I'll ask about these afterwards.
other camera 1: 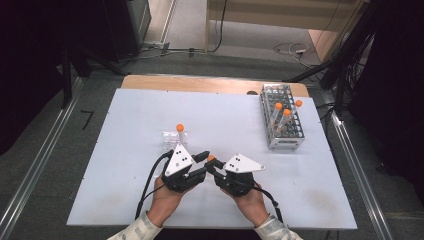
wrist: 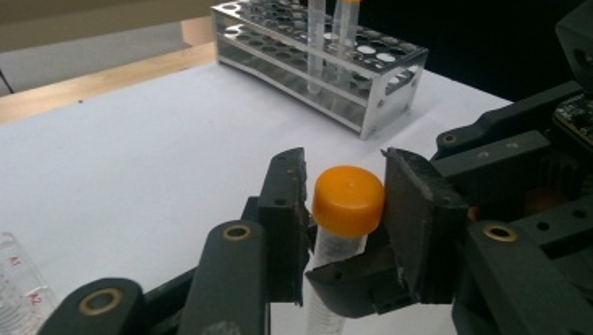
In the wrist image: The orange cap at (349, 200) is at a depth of 0.095 metres.
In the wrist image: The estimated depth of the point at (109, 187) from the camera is 0.288 metres.
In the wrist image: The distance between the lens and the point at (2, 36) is 1.204 metres.
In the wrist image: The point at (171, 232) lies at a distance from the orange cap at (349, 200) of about 0.197 metres.
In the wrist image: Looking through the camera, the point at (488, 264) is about 0.059 metres away.
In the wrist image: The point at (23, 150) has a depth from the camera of 0.316 metres.
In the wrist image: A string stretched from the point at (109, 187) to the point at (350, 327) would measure 0.216 metres.
